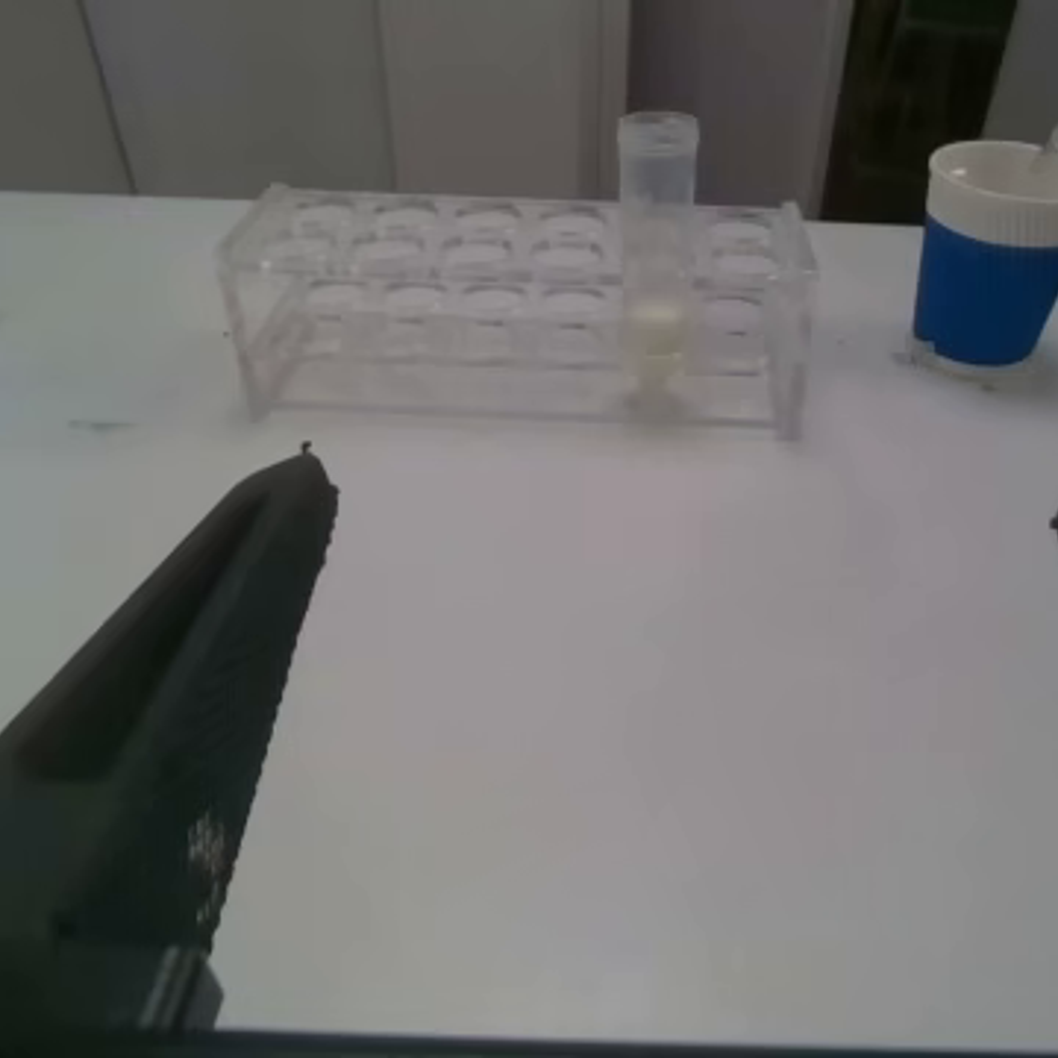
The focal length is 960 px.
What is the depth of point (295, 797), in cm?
26.9
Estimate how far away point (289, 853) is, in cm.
25.6
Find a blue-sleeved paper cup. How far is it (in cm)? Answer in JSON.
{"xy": [1006, 221], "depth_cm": 40.1}
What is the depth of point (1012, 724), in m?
0.30
